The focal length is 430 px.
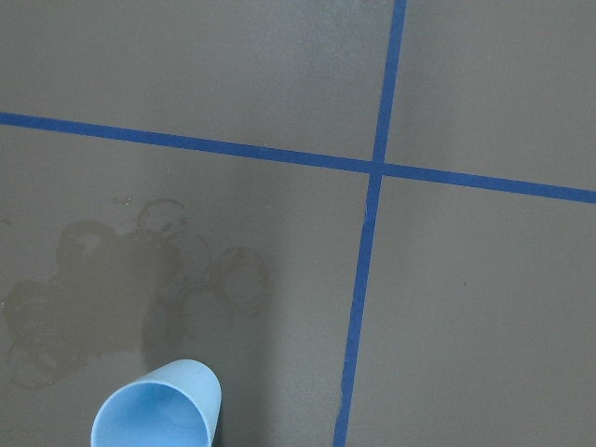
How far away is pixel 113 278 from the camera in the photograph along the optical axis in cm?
35.5

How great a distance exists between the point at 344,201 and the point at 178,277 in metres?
0.150

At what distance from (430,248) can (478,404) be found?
5.17 inches

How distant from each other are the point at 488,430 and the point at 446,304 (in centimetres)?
10.7

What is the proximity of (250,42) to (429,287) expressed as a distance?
0.249m

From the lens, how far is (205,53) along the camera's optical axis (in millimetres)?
356

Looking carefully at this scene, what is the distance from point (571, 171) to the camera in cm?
34.5

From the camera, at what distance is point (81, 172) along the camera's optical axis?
357 millimetres

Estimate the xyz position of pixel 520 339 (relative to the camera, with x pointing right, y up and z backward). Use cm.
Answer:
(17.8, -9.4, -34.5)

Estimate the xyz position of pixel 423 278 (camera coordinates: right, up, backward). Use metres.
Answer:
(0.101, -0.046, -0.348)

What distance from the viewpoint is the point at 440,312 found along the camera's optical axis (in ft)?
1.138

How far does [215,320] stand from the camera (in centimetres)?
35.2

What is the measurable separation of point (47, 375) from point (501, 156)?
0.413 meters

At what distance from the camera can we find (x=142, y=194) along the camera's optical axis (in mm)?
355

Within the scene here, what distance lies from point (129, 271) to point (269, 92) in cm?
18.7

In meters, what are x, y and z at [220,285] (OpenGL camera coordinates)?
(-0.064, -0.052, -0.352)

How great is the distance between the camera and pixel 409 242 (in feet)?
1.143

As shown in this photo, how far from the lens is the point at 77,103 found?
1.175ft
